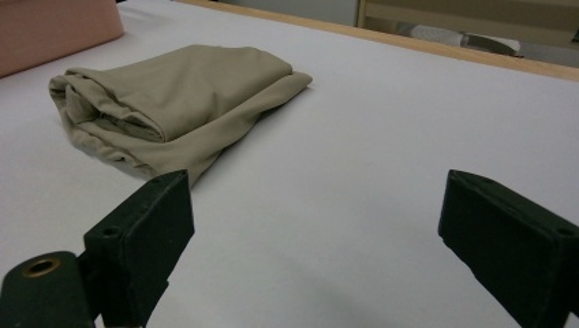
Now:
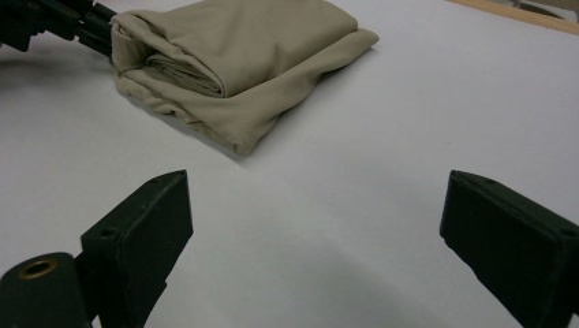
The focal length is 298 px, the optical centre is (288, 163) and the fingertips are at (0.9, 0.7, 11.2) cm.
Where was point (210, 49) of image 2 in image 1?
[155, 103]
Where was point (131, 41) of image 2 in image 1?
[83, 98]
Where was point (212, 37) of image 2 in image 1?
[158, 92]
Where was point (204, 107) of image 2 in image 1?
[147, 151]
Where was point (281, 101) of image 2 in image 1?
[218, 141]
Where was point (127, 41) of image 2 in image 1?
[79, 98]
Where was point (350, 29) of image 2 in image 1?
[284, 73]
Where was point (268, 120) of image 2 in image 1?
[207, 158]
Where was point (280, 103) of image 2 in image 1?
[217, 142]
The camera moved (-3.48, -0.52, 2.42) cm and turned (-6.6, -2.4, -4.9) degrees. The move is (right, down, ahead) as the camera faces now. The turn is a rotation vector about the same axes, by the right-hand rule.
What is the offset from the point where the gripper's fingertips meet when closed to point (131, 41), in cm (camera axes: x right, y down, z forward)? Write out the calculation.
Same point in image 1: (83, 98)
Lens distortion: small
Without the rotation = (83, 98) rotated by (6.6, 2.4, 4.9) degrees = (102, 46)
Shift in x = 102 − 131 = -29 px
Pixels from centre = 102 − 288 = -186 px
Depth = (focal length × move right − pixels from centre × move ahead) / shift = (298 × (-3.48) − (-186) × 2.42) / (-29) = (-1037.04 − (-450.12)) / (-29) = -586.92 / (-29) = 20.2 cm
Right of the camera = (x − centre x) × depth / focal length = (131 − 288) × 20.2 / 298 = -10.6 cm
Down from the camera = (y − centre y) × depth / focal length = (41 − 163) × 20.2 / 298 = -8.3 cm
From the fingertips = (right, down, depth) − fingertips = (-10.6, -8.3, 20.2) − (0.9, 0.7, 11.2) = (-11.5, -9.0, 9.0) cm
Between the fingers? no
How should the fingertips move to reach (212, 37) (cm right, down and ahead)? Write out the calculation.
Same point in image 1: (158, 92)
Lens distortion: small
Without the rotation = (158, 92) rotated by (6.6, 2.4, 4.9) degrees = (176, 45)
Shift in x = 176 − 212 = -36 px
Pixels from centre = 176 − 288 = -112 px
Depth = (focal length × move right − pixels from centre × move ahead) / shift = (298 × (-3.48) − (-112) × 2.42) / (-36) = (-1037.04 − (-271.04)) / (-36) = -766 / (-36) = 21.3 cm
Right of the camera = (x − centre x) × depth / focal length = (212 − 288) × 21.3 / 298 = -5.4 cm
Down from the camera = (y − centre y) × depth / focal length = (37 − 163) × 21.3 / 298 = -9.0 cm
From the fingertips = (right, down, depth) − fingertips = (-5.4, -9.0, 21.3) − (0.9, 0.7, 11.2) = (-6.3, -9.7, 10.1) cm
Between the fingers? no
